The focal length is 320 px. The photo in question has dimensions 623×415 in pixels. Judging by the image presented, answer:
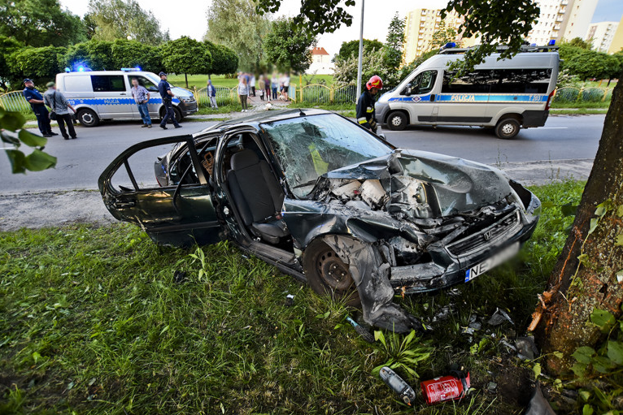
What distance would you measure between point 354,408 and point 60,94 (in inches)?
486

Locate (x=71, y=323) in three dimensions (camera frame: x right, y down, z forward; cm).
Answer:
(-202, 98, 271)

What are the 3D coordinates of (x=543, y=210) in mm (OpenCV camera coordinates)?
(2922, 42, 4017)

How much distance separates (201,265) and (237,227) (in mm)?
608

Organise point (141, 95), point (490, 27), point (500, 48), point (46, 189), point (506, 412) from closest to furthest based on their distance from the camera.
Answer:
point (506, 412), point (490, 27), point (46, 189), point (500, 48), point (141, 95)

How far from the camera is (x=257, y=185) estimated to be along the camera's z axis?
135 inches

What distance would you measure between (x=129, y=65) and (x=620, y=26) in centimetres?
4979

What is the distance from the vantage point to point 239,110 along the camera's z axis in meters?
15.1

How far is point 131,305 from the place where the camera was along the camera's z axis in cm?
288

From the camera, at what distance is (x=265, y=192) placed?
346 cm

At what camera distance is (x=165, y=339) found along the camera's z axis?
2.47 m

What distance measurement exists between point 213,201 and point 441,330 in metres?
2.34

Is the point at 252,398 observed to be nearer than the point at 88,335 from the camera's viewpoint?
Yes

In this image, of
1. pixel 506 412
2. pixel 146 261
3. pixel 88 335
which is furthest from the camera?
pixel 146 261

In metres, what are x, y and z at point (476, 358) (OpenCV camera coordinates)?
(1.10, 1.02, 2.13)

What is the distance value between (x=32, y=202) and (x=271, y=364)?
5.67 m

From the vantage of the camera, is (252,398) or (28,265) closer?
(252,398)

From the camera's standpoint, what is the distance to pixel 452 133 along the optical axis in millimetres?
10088

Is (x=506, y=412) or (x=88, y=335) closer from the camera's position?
(x=506, y=412)

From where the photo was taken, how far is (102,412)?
1938mm

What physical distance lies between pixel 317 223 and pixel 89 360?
6.34 feet

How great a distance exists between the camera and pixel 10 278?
10.8 feet

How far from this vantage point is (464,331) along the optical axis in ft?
7.65
